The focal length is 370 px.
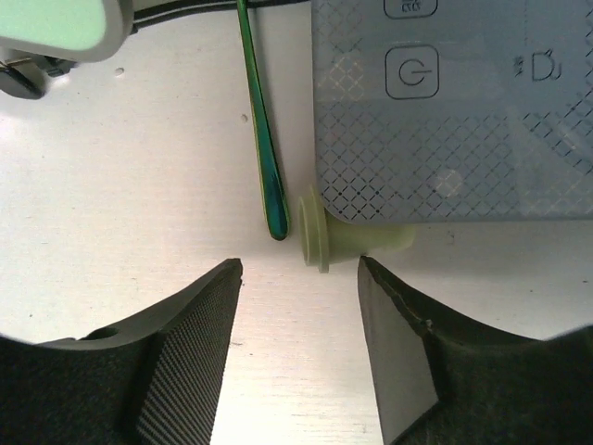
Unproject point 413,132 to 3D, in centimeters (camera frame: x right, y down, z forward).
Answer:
(3.6, -2.9, 11.3)

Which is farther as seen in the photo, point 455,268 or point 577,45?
point 455,268

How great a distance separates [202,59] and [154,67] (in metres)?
0.024

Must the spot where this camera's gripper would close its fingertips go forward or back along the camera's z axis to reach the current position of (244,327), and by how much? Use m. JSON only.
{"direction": "forward", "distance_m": 0.023}

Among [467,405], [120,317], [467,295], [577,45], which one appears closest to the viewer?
[467,405]

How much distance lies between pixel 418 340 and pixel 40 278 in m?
0.191

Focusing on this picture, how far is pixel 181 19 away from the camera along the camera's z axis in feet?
0.551

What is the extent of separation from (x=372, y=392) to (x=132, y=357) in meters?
0.135

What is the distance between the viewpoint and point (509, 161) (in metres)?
0.111

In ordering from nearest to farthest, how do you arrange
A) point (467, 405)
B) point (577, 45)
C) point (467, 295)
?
point (467, 405) → point (577, 45) → point (467, 295)

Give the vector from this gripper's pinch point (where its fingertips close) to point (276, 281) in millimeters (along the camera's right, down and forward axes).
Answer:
(-5, 8, 20)

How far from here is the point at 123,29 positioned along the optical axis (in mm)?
112

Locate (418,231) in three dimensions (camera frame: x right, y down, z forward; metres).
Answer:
(0.053, 0.003, 0.160)

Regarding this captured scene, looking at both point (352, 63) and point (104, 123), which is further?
point (104, 123)

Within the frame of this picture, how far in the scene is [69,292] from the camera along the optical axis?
0.182m

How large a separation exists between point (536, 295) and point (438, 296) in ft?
0.135

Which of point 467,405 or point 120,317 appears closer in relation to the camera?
point 467,405

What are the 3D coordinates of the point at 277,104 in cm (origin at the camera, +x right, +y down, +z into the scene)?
(-1.0, -5.5, 16.5)

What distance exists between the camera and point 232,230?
170 mm

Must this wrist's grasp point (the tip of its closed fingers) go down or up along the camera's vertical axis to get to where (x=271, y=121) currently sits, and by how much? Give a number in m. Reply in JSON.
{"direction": "up", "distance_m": 0.065}

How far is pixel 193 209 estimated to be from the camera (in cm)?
17.2

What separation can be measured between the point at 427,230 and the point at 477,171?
0.052 meters

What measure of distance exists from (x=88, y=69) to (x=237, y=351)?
6.06 inches

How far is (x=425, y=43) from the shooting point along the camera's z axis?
0.365 ft

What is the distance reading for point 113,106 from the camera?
0.174 meters

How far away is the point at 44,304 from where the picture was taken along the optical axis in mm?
184

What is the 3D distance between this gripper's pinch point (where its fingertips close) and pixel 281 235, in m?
0.022
